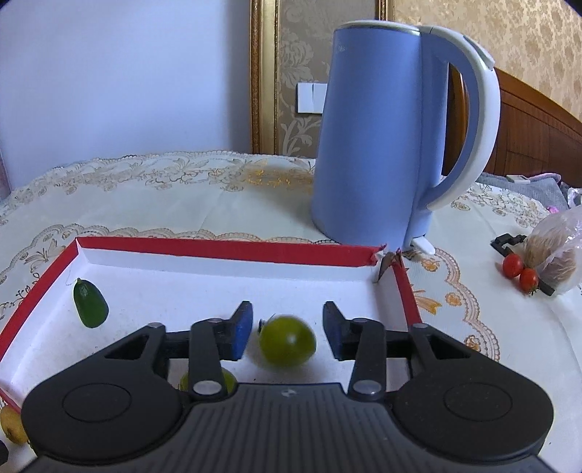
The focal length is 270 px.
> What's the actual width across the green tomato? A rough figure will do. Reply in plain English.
It measures about 3 centimetres.
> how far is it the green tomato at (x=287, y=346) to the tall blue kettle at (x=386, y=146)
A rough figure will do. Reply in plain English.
approx 18 centimetres
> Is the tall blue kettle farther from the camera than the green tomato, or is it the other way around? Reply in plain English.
The more distant is the tall blue kettle.
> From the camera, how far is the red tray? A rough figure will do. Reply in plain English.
I'd say 23 centimetres.
